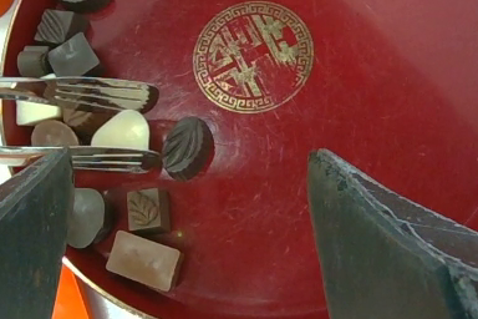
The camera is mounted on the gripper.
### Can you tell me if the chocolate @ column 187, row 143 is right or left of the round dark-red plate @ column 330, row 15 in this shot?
Left

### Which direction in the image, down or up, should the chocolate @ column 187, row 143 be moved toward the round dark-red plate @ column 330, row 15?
Up

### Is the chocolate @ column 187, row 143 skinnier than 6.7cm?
Yes

